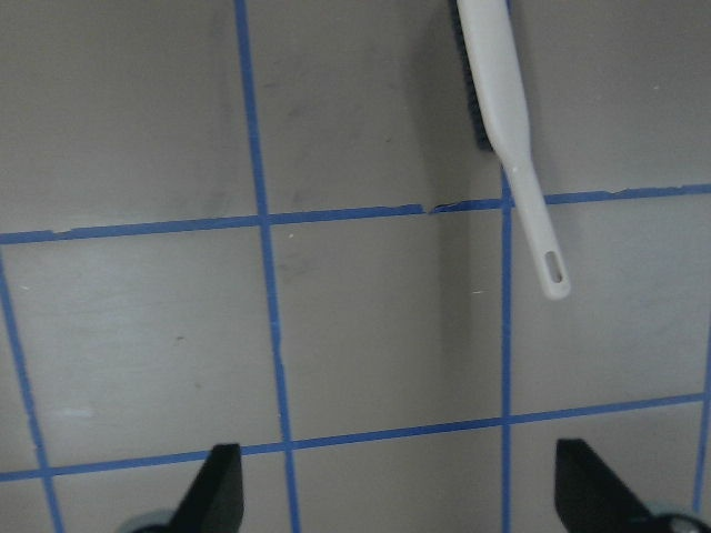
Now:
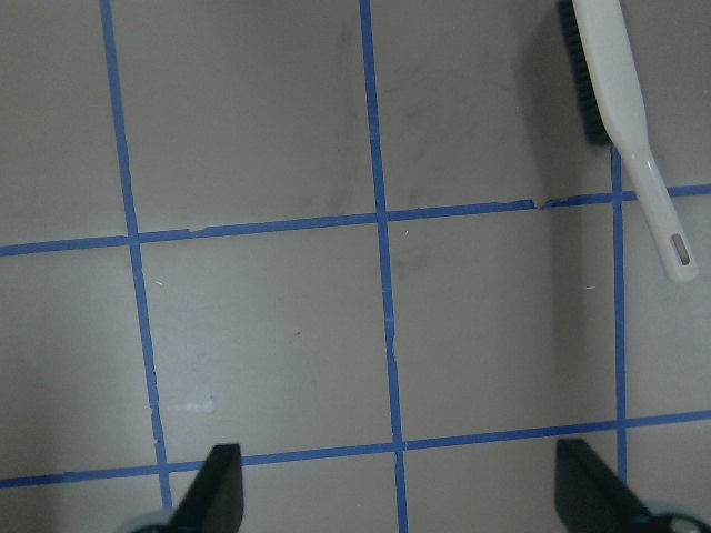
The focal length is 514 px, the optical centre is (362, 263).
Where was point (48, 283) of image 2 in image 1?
out of view
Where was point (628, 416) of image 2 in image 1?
[512, 413]
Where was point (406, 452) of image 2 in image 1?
[295, 451]
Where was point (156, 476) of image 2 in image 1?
[39, 480]
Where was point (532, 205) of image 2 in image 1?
[420, 210]
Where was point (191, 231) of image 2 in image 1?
[55, 233]
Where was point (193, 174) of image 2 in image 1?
[55, 173]
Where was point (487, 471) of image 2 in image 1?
[374, 467]
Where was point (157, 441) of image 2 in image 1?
[36, 446]
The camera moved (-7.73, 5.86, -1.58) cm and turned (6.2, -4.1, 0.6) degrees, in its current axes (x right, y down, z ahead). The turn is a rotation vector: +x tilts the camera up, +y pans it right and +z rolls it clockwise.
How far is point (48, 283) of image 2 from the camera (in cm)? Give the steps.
Same point in image 1: out of view, so can't triangulate
Depth by eye ≈ 50.2 cm
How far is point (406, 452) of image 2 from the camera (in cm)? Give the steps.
Same point in image 1: (295, 451)
Lens distortion: small
Corrected for the turn = (295, 451) rotated by (-6.2, 4.1, -0.6) degrees = (332, 516)
Disparity in x = 332 − 406 = -74 px
Pixels from centre = 332 − 362 = -30 px
Depth = (focal length × move right − pixels from centre × move ahead) ÷ disparity = (514 × (-7.73) − (-30) × (-1.58)) ÷ (-74) = (-3973.22 − 47.4) ÷ (-74) = -4020.62 ÷ (-74) = 54.3 cm
